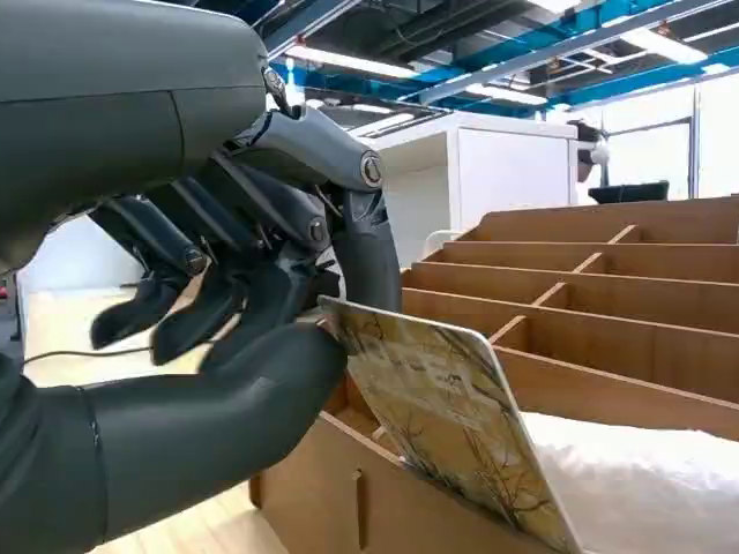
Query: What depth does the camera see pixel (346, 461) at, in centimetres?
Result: 15.1 cm
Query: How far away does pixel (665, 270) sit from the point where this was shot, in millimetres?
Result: 188 mm
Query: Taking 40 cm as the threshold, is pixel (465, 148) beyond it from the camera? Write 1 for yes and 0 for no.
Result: 1
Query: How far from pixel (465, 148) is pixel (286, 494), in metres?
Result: 0.412 m
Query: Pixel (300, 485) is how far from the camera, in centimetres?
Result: 18.5 cm
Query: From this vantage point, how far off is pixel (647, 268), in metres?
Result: 0.194 m
